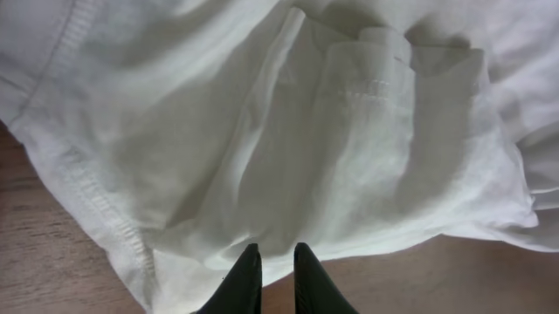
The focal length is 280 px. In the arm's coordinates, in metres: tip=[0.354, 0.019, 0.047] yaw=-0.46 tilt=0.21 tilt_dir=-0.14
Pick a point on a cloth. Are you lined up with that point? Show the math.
Cloth: at (230, 123)
Going straight down, the gripper lands at: (258, 187)
Error right in the picture ≈ -0.012 m
Error up in the picture ≈ 0.030 m
Picture right, in the arm's axes = (cos(yaw), sin(yaw)) = (cos(-0.46), sin(-0.46)) = (0.896, -0.444)
Picture up, in the arm's axes = (-sin(yaw), cos(yaw)) = (0.444, 0.896)
Move = error right × picture right + error up × picture up = -0.012 × (0.896, -0.444) + 0.030 × (0.444, 0.896) = (0.003, 0.032) m
Goal = tip + move = (0.354, 0.019) + (0.003, 0.032) = (0.357, 0.051) m
Length of the move = √(0.003² + 0.032²) = 0.032 m
Lined up (within 0.02 m)? 0.032 ≥ 0.02, so no
